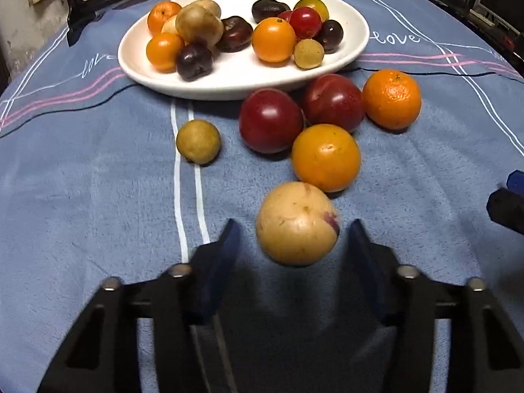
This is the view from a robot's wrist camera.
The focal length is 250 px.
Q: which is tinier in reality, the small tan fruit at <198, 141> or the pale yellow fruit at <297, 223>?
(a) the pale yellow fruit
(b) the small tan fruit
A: (b)
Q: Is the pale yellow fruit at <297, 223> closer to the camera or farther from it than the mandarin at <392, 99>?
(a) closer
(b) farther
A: (a)
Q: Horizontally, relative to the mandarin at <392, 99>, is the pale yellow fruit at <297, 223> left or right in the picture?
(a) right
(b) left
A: (b)
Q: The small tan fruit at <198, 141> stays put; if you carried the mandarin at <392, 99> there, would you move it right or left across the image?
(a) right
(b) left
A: (b)
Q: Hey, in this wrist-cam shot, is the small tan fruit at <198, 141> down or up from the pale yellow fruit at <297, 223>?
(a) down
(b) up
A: (b)
